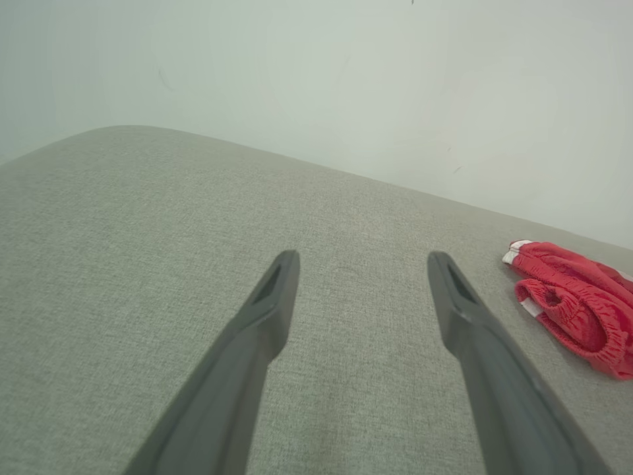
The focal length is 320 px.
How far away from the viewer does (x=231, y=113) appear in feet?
2.09

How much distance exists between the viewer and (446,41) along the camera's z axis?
53.0 centimetres

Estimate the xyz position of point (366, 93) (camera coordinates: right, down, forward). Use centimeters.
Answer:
(9.4, -26.6, 58.8)

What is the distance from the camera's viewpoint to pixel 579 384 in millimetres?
213

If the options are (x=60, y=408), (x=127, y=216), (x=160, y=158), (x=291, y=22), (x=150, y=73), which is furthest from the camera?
(x=150, y=73)

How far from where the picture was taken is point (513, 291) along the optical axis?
0.933 ft

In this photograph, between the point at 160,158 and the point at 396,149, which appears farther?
the point at 396,149

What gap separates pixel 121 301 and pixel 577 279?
0.35m

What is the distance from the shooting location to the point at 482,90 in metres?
0.56

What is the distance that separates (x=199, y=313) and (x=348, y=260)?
12.6cm

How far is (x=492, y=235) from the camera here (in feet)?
1.23

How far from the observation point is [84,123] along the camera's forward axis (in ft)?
2.23

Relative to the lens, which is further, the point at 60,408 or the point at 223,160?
the point at 223,160

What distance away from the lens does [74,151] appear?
37.7cm

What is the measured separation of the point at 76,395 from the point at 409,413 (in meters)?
0.18

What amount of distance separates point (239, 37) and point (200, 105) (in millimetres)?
145

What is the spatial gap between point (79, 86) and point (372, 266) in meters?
0.70

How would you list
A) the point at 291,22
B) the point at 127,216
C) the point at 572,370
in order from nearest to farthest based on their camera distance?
the point at 572,370 < the point at 127,216 < the point at 291,22

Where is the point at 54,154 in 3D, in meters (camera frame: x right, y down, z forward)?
(-0.283, -0.090, 0.366)

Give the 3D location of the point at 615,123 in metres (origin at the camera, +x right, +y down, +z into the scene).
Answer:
(0.580, -0.225, 0.547)

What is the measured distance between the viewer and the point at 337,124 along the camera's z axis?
623 mm

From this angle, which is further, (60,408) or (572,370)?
(572,370)

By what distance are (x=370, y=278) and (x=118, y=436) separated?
190 mm
